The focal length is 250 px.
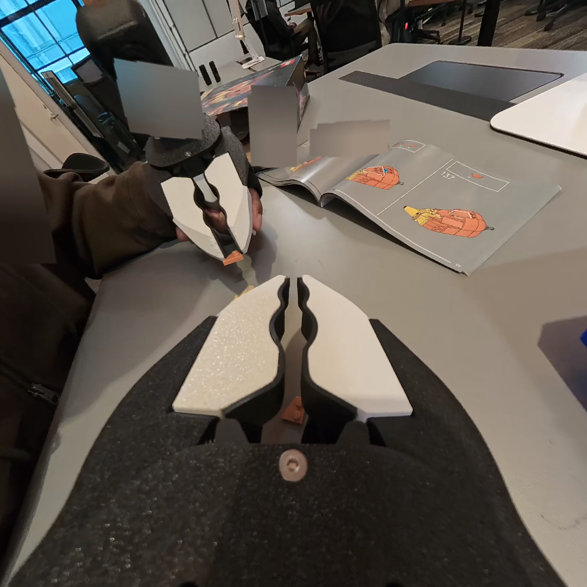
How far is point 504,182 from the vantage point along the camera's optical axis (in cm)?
23.8

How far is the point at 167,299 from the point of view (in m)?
0.290

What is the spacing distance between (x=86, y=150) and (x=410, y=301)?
4.383m

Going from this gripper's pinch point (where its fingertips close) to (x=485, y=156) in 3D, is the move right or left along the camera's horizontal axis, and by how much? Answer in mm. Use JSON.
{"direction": "right", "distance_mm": 213}

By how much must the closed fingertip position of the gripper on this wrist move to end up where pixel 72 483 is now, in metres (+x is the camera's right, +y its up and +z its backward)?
(-0.168, -0.153, -0.043)

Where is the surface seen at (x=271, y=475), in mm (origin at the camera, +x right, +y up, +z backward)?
(-4, -36, -49)

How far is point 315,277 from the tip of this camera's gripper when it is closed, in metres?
0.100

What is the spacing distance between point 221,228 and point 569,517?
0.304m

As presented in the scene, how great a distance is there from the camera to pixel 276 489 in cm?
4.7

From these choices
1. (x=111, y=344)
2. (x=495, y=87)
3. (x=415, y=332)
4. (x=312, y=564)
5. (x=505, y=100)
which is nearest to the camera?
(x=312, y=564)

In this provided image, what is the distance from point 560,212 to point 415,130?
0.757 ft

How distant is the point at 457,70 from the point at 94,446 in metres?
0.659

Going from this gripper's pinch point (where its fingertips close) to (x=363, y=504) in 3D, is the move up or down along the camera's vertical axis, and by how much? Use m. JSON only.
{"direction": "down", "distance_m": 0.047}

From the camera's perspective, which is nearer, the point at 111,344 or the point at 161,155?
the point at 161,155

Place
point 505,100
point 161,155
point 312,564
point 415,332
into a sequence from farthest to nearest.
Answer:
point 505,100, point 161,155, point 415,332, point 312,564

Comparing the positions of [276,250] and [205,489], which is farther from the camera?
[276,250]

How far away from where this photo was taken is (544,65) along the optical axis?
13.93 inches

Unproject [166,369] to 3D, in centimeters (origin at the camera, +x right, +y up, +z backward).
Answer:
(-3.8, -2.3, -7.4)

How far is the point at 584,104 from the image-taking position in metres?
0.270

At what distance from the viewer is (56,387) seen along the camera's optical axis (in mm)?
250

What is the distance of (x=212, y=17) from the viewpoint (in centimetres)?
440.4

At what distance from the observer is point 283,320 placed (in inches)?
4.14

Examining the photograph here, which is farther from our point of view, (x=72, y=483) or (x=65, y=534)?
(x=72, y=483)

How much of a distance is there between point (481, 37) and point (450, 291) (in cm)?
267.0

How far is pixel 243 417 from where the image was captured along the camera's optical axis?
6.7cm

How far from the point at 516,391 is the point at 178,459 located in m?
0.179

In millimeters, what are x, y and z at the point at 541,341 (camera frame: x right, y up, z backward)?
(154, -30, -153)
